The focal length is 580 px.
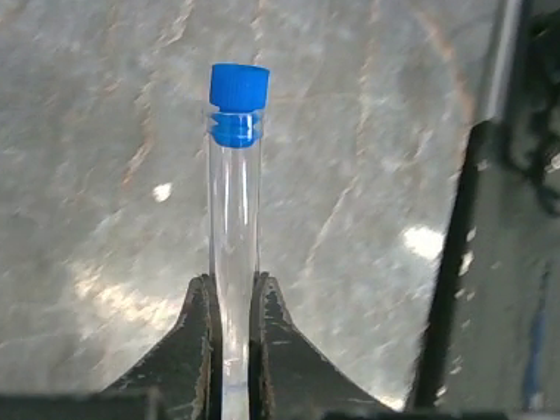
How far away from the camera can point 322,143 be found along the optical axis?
0.294 metres

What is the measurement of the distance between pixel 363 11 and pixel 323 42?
0.040 meters

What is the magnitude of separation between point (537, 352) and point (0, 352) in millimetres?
277

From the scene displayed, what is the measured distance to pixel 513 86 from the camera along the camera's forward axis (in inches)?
14.66

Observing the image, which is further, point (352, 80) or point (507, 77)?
point (507, 77)

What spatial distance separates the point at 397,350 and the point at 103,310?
0.144m

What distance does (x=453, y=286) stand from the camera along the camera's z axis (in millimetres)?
316

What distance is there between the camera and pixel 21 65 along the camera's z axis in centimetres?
22.7

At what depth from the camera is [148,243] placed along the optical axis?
0.770 feet

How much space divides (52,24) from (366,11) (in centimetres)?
17.7

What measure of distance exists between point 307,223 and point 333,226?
1.5 centimetres

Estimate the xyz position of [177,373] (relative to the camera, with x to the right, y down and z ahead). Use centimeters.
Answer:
(-1.6, 2.5, 8.6)

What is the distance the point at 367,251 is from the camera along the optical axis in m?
0.291

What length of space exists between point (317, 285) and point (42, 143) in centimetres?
13.6

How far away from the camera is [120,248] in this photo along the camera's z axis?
9.00 inches

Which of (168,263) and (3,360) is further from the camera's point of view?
(168,263)

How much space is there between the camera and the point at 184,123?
25.8 centimetres

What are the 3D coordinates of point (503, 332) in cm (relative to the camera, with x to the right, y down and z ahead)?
(12.2, 6.7, 32.1)

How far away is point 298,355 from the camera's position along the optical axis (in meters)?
0.095

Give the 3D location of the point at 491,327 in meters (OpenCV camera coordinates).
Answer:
(0.114, 0.064, 0.318)

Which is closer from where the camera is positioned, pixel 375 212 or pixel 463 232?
pixel 375 212

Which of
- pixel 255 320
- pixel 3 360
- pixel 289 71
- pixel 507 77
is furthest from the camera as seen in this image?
pixel 507 77

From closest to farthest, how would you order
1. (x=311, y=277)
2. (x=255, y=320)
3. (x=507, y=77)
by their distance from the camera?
1. (x=255, y=320)
2. (x=311, y=277)
3. (x=507, y=77)
